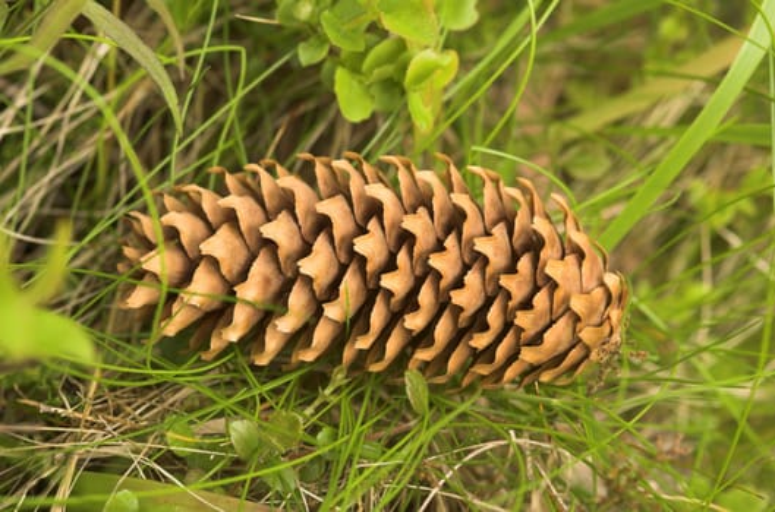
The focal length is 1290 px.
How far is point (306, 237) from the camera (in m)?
0.293
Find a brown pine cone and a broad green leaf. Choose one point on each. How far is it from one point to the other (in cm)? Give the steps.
Brown pine cone: at (381, 272), depth ≈ 29.3 cm
Broad green leaf: at (431, 69), depth ≈ 30.4 cm
Offset in the image plane ≈ 4.9 cm
Depth offset = 30.4 − 29.3 = 1.1 cm
Straight-line distance = √(offset in the image plane² + depth offset²) = √(4.9² + 1.1²) = 5.0 cm
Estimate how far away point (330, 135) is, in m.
0.362
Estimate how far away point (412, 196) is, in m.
0.297
